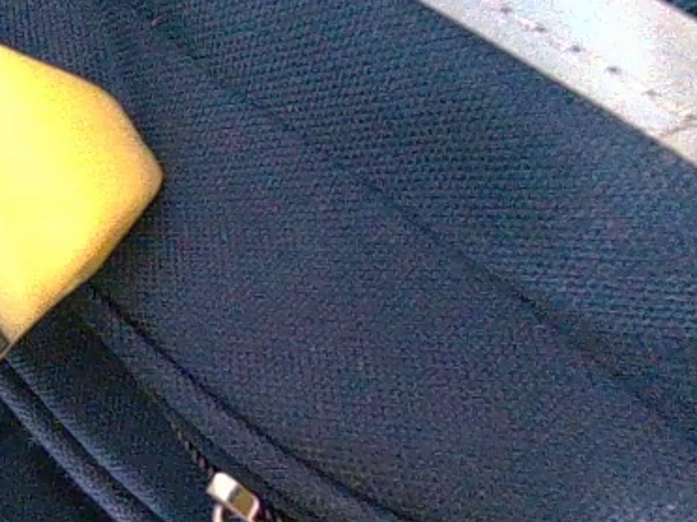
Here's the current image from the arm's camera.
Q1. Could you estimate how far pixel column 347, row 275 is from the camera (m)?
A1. Depth: 0.088 meters.

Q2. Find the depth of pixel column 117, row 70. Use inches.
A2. That's 3.8 inches.

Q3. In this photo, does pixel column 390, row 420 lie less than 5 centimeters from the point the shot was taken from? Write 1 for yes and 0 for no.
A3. 0

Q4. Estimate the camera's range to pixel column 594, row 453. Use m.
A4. Maybe 0.079 meters.

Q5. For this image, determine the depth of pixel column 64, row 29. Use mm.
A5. Pixel column 64, row 29 sits about 99 millimeters away.

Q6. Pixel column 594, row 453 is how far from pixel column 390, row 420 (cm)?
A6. About 2.2 centimeters, straight-line.

